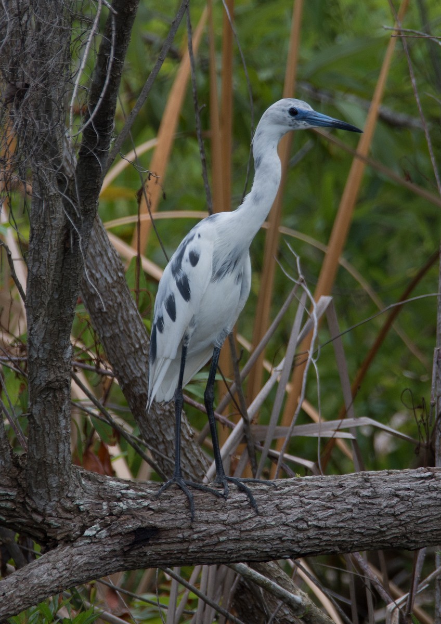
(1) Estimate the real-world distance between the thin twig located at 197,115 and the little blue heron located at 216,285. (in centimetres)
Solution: It comes to 21.4 centimetres.
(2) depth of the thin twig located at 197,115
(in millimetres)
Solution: 1068 millimetres.
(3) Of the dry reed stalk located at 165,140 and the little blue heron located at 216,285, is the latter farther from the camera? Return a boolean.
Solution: False
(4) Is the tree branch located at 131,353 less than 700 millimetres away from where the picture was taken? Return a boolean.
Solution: False
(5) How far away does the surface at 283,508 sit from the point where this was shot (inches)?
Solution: 39.9 inches.
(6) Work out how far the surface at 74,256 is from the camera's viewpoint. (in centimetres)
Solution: 86.1 centimetres, roughly.
